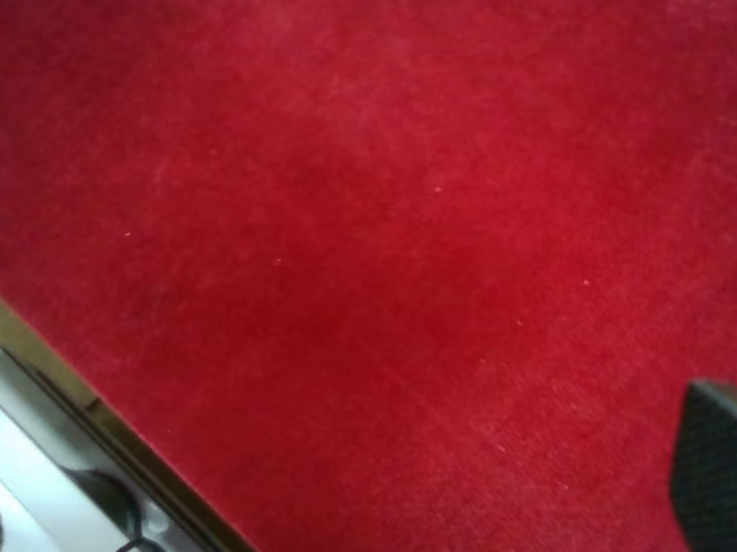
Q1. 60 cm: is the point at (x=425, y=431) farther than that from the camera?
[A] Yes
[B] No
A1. [B]

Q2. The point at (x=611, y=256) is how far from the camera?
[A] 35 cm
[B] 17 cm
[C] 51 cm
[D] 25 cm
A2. [A]

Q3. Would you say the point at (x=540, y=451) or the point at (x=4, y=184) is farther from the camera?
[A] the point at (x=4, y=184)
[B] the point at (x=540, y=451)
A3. [A]

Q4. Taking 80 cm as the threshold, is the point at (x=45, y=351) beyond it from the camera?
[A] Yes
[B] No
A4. [B]

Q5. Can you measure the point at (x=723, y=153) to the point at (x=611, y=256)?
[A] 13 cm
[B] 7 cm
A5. [B]

